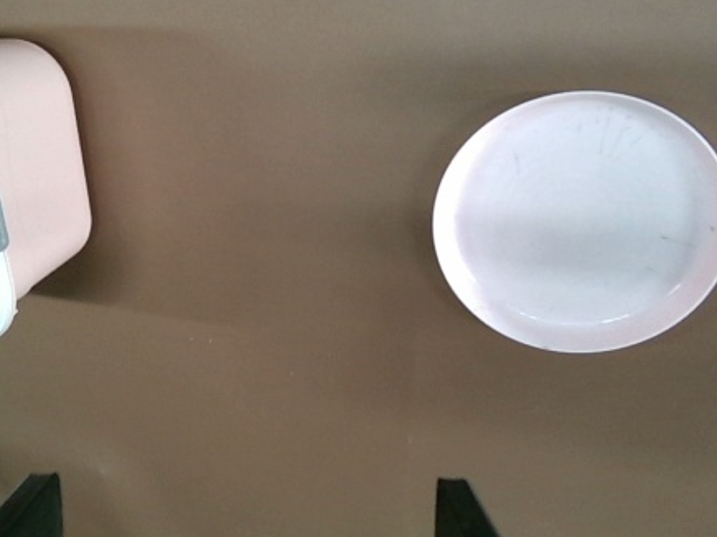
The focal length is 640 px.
[INFO] pink plate (x, y): (x=585, y=221)
[INFO] the spot at (x=206, y=252) depth estimate: 550 millimeters
